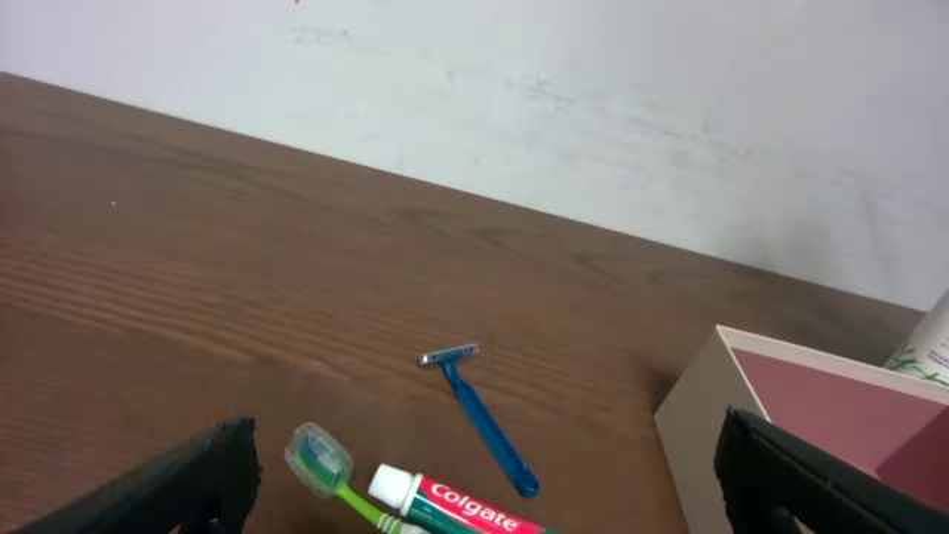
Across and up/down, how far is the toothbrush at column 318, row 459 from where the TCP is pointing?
8.1 cm left and 12.4 cm down, roughly.
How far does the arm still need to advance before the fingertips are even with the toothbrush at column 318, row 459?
10.6 cm along the approach axis.
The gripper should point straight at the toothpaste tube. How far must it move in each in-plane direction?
Shift 2.3 cm left and 14.0 cm down.
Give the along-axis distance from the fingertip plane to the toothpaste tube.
9.4 cm.
